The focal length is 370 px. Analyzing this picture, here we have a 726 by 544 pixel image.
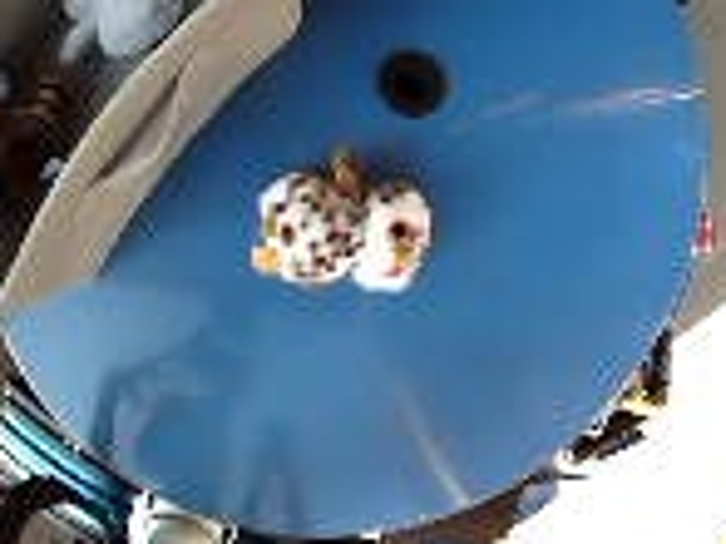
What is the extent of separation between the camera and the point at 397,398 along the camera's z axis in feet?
1.36

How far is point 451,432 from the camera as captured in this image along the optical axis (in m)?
0.43

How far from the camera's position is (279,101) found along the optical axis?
13.95 inches

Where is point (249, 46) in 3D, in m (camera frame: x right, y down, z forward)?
(-0.102, -0.171, 0.276)

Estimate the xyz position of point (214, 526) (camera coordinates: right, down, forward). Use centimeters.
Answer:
(-22.1, 31.9, 43.5)

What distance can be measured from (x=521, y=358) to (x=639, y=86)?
0.43 meters

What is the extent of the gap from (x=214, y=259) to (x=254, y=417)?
16.5 centimetres

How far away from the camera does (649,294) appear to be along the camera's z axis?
450 millimetres

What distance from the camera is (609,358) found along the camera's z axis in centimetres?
45.4

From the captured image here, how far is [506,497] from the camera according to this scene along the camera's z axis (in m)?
0.78

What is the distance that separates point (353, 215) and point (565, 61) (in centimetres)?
33.5

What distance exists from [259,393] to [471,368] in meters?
0.24

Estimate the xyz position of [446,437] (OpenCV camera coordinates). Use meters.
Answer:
(0.093, 0.205, 0.431)

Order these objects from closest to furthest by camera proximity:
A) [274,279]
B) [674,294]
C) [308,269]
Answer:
[308,269], [274,279], [674,294]

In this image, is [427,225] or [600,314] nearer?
[427,225]

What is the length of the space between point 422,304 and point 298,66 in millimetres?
274

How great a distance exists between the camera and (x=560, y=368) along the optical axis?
0.44 meters

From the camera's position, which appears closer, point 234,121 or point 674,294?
point 234,121

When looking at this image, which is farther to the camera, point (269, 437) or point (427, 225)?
point (269, 437)

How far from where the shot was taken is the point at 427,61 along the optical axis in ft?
1.17

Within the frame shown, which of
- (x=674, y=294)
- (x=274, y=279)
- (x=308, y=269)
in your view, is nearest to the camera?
(x=308, y=269)

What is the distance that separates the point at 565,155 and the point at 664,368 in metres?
1.16

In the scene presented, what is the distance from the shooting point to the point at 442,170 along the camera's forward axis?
0.38 m
